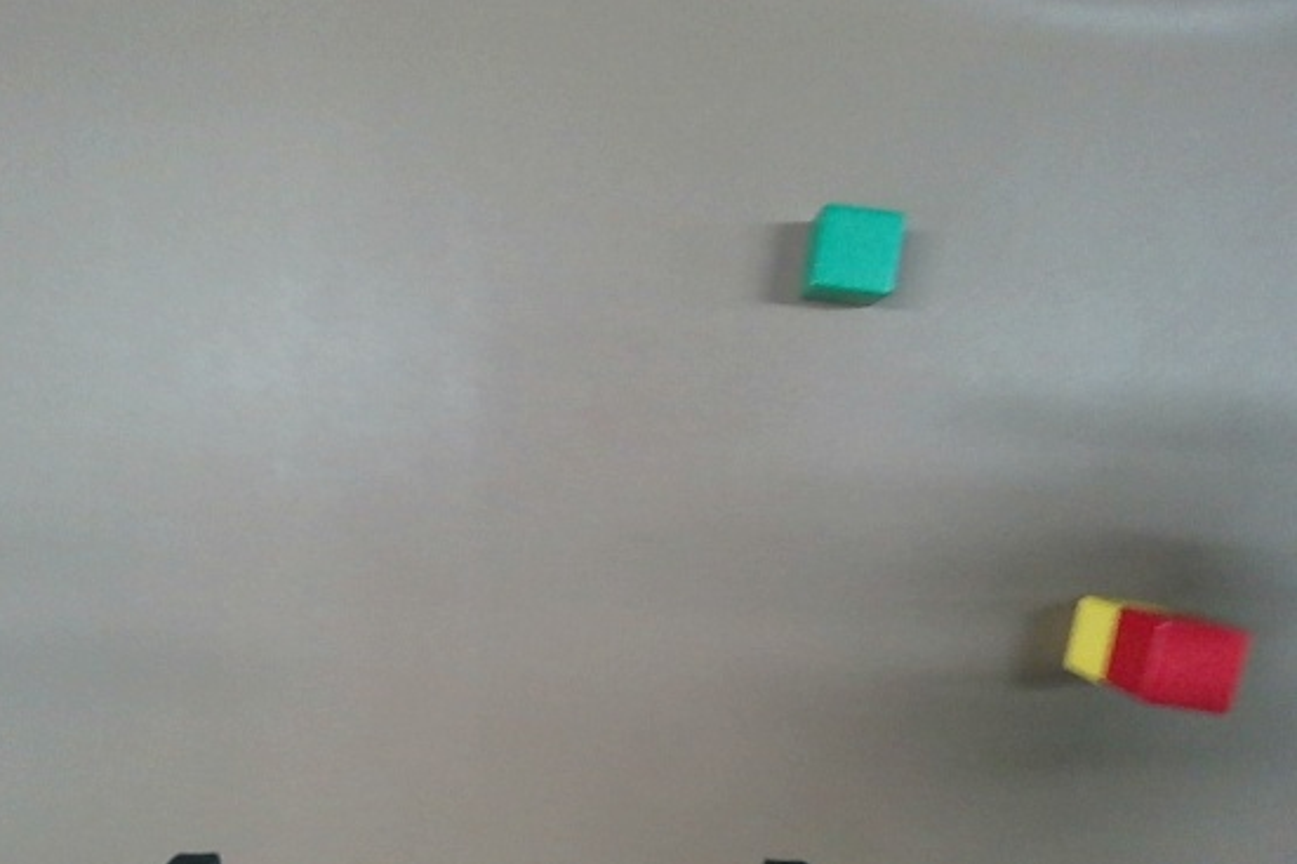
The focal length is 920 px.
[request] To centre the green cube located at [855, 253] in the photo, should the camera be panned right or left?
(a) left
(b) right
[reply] b
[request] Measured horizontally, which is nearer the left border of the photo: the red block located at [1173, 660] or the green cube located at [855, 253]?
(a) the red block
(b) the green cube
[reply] b
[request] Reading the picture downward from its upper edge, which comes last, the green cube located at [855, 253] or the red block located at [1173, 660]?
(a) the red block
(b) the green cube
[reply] a
